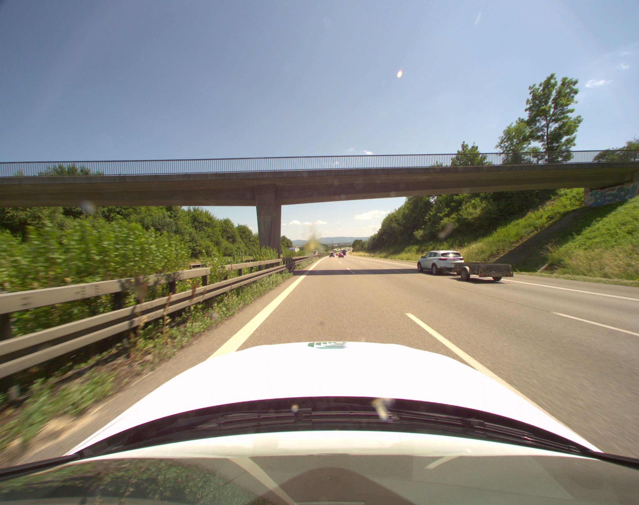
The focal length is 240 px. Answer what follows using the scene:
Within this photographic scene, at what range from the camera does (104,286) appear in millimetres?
3317

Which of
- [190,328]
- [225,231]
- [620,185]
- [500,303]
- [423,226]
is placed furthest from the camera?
[225,231]

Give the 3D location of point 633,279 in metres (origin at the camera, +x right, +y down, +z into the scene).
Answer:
(15.42, 1.40, 11.90)

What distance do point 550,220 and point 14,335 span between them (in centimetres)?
3497

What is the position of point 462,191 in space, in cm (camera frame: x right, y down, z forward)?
(1203, -512, 2082)

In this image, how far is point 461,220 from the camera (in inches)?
1530

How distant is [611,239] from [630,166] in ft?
28.8

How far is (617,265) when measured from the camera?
13.2m

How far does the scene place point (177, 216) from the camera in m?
43.6

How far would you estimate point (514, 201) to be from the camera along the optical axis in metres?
31.4

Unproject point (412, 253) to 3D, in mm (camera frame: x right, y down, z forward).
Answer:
(17257, 379, 46851)

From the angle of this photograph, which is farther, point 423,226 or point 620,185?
point 423,226

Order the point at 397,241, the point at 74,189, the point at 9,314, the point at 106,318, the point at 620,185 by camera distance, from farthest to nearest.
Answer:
the point at 397,241 → the point at 620,185 → the point at 74,189 → the point at 106,318 → the point at 9,314

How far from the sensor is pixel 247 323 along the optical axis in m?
5.32

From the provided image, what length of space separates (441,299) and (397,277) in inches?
278

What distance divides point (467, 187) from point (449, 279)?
1003cm

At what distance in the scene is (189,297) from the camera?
5.05 metres

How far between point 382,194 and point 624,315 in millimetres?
15124

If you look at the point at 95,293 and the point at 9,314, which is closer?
the point at 9,314

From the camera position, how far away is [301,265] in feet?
82.4

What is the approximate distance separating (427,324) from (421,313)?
99 cm

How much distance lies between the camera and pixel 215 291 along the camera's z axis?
20.6 ft

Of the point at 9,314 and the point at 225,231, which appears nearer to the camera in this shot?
the point at 9,314
